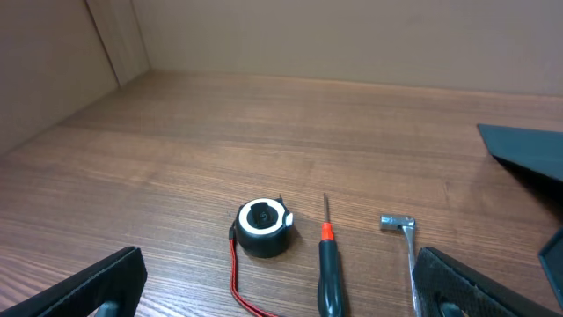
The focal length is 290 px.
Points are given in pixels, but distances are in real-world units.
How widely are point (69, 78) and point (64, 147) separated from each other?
15.5 centimetres

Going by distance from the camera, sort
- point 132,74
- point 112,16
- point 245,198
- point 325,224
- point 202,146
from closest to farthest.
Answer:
point 325,224, point 245,198, point 202,146, point 112,16, point 132,74

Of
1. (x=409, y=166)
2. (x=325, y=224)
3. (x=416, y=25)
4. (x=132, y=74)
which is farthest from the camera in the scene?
(x=132, y=74)

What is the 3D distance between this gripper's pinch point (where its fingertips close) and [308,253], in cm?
19.2

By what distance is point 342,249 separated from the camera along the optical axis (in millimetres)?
278

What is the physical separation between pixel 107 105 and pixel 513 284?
660mm

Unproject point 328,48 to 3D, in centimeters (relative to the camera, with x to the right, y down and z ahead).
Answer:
(9.3, -22.2, 57.1)

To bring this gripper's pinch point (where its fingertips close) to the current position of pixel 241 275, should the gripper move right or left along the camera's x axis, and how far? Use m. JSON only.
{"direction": "left", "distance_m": 0.036}

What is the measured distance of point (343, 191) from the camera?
13.43 inches

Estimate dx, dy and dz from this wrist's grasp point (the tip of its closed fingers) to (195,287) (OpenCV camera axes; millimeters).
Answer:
(-76, 80, 157)

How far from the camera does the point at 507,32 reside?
1.560 feet

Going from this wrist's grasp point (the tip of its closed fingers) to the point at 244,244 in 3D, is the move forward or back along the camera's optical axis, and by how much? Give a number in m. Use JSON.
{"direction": "forward", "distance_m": 0.167}

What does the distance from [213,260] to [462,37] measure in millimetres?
542

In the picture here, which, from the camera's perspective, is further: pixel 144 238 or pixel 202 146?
pixel 202 146

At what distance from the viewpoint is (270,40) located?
59.1 cm

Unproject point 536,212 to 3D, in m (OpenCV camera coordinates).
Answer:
(0.274, 0.057, 0.304)

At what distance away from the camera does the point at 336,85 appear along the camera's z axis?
1.911 feet

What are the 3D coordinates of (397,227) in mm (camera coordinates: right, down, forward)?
(117, 69, 289)

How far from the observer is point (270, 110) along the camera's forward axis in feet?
1.679

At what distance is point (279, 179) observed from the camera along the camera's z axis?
0.363 metres

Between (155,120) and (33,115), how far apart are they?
192 millimetres

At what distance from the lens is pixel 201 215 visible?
1.050 feet

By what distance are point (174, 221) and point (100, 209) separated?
98 mm

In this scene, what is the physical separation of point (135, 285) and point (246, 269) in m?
0.186

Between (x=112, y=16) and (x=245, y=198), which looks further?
(x=112, y=16)

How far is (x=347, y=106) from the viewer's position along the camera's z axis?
1.670ft

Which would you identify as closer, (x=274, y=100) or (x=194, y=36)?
(x=274, y=100)
